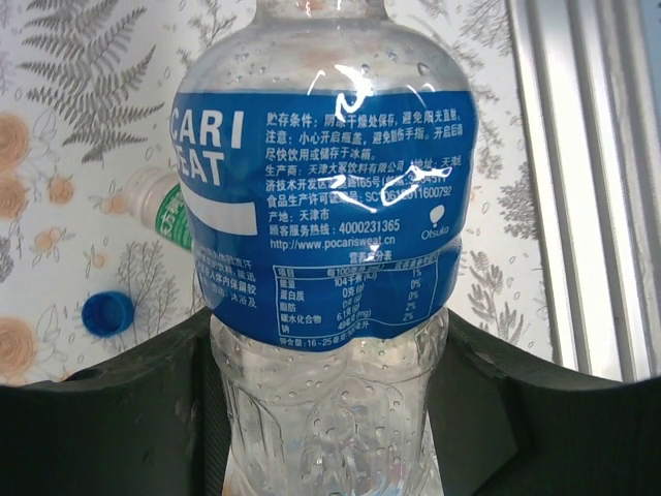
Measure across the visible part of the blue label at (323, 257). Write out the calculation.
Actual size ≈ 4.4 cm
Opposite edges: (323, 94), (324, 349)
Size in pixels = √((324 - 323)² + (349 - 94)²) = 255 px
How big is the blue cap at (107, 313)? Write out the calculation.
Actual size ≈ 3.0 cm
Opposite edges: (101, 292), (114, 334)
Size in pixels = √((114 - 101)² + (334 - 292)²) = 44 px
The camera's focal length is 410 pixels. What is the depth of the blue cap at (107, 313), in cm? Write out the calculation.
Distance from the camera = focal length × actual size / size in pixels = 410 × 3.0 / 44 = 28.0 cm
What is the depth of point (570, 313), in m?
0.277
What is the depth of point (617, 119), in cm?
28.2
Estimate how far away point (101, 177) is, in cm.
28.7
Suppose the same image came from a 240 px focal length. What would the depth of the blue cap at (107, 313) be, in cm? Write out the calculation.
Distance from the camera = focal length × actual size / size in pixels = 240 × 3.0 / 44 = 16.4 cm
